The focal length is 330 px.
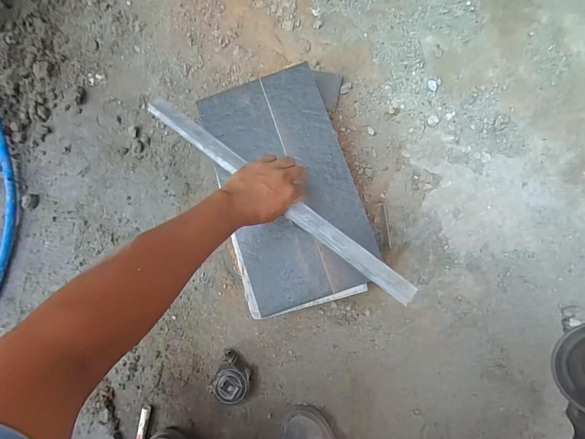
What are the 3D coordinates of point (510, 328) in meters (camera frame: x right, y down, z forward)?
(0.379, 0.190, 0.570)

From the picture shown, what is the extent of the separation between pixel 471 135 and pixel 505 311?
0.32 m

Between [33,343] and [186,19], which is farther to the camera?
[186,19]

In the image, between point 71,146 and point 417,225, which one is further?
point 71,146

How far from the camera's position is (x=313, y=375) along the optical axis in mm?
605

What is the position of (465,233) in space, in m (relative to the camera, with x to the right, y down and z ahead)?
(0.311, 0.024, 0.587)

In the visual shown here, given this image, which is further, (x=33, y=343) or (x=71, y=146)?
(x=71, y=146)

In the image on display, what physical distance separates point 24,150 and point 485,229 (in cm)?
97.2

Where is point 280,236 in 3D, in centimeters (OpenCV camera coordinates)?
(-2.0, 2.9, 55.0)

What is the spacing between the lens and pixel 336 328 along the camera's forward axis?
612 mm

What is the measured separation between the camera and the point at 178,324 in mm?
640

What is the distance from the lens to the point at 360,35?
65.7cm

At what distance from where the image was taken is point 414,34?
2.048ft

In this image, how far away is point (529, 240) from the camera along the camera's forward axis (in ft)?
1.89

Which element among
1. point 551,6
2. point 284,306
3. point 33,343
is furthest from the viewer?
point 551,6

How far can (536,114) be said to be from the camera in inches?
23.41

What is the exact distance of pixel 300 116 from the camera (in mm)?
578

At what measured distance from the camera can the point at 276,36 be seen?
69.5 cm

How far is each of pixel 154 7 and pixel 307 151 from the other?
526mm

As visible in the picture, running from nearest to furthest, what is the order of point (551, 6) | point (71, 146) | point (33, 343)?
point (33, 343) → point (551, 6) → point (71, 146)

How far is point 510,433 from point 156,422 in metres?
0.64

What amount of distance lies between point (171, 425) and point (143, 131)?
0.59 m

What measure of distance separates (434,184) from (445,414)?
1.336ft
